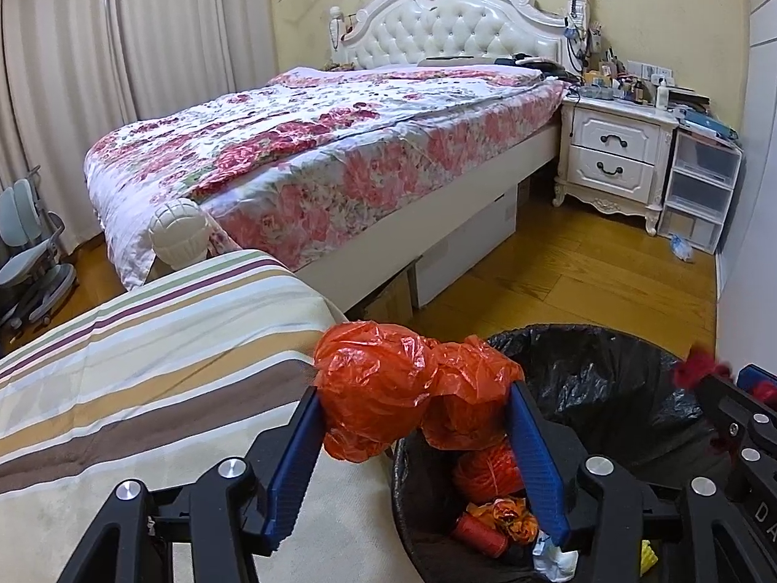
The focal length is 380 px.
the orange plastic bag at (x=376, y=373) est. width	0.032 m.
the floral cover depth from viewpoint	0.621 m.
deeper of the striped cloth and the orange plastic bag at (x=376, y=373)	The striped cloth.
